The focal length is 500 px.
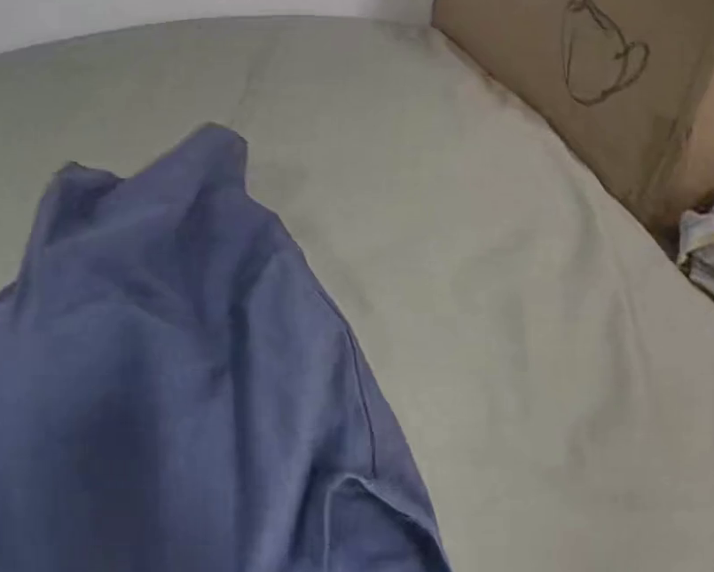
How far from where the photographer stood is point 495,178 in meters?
0.42

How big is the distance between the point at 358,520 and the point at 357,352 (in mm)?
86

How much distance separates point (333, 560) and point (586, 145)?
501 millimetres

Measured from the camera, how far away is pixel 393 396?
0.24m

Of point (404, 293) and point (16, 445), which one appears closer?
point (16, 445)

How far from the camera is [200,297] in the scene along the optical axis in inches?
9.19

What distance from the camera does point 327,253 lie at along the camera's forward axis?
310mm

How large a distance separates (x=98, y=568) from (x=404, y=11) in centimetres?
94.3

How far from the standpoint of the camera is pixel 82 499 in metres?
0.17

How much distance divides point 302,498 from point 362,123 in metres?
0.36

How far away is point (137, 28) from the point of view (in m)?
0.71

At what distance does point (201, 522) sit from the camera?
17.0cm

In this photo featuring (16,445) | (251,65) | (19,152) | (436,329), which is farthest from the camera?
(251,65)

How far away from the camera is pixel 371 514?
7.41 inches

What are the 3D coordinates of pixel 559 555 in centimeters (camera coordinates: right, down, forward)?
(9.8, 10.9, 19.6)

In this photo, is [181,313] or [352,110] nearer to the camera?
[181,313]

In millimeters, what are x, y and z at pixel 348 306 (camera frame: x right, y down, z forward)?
(-5, 11, 278)

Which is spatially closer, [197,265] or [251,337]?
[251,337]

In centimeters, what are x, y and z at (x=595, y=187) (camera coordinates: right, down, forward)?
(22.9, -10.3, 46.2)

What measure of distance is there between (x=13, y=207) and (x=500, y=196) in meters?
0.37

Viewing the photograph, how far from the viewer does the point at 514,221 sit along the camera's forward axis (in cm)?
37.9

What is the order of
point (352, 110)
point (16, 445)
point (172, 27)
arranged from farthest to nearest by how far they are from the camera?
point (172, 27), point (352, 110), point (16, 445)

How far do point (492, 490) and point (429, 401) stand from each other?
0.05 meters
